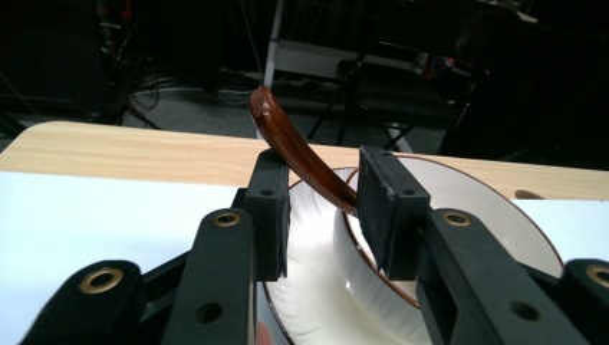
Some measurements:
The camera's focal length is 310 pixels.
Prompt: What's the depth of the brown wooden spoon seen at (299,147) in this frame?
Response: approximately 98mm

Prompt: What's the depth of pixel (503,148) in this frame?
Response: approximately 1300mm

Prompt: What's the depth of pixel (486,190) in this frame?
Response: approximately 192mm

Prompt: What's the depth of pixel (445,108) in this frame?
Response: approximately 1107mm

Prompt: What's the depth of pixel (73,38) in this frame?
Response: approximately 1072mm

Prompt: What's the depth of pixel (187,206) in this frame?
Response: approximately 229mm

